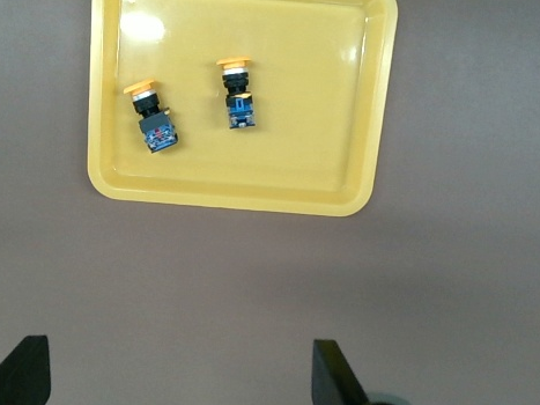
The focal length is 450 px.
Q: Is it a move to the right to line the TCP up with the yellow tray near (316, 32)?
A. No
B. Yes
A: B. Yes
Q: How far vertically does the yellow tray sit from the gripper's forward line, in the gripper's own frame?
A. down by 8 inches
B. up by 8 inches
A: B. up by 8 inches
